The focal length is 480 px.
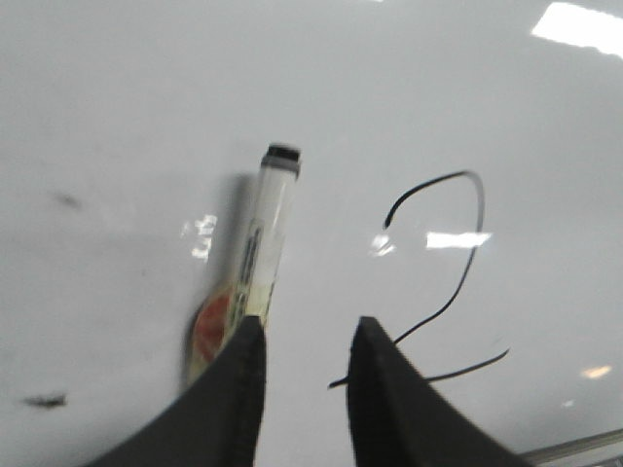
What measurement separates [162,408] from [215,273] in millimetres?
58

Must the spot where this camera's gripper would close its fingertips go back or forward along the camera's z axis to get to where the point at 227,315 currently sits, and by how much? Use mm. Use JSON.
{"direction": "forward", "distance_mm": 83}

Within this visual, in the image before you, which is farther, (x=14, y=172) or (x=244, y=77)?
(x=244, y=77)

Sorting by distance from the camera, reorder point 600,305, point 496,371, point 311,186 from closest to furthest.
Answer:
1. point 311,186
2. point 496,371
3. point 600,305

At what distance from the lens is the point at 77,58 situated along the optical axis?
0.17 metres

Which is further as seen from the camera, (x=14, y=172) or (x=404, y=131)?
(x=404, y=131)

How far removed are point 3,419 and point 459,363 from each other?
0.711 ft

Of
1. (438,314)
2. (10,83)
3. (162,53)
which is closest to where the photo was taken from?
(10,83)

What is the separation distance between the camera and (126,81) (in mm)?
182

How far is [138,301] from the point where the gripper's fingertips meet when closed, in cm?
10.1

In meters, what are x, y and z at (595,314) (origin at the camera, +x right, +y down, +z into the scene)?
(0.186, 0.066, 0.318)

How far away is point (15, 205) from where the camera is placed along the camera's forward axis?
17.1cm

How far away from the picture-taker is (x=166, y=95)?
0.19m

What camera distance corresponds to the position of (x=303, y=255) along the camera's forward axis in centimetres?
22.3

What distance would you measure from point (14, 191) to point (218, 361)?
125 millimetres

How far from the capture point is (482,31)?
9.99 inches

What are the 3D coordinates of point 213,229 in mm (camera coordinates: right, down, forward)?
(-42, 6, 202)

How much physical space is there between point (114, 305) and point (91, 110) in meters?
0.07

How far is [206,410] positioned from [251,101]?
153mm

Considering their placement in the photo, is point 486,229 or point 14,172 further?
point 486,229

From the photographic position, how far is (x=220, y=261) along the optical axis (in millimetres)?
205

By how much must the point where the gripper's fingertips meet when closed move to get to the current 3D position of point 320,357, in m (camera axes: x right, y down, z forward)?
(0.005, 0.036, 0.114)

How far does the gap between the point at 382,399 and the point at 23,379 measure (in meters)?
0.15

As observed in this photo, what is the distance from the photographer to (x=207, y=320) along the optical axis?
0.659ft

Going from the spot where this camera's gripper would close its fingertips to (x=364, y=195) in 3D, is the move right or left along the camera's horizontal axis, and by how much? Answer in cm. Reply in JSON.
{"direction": "right", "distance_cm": 2.6}

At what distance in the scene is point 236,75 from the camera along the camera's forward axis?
0.657ft

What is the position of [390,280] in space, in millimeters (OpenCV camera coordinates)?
(40, 34, 246)
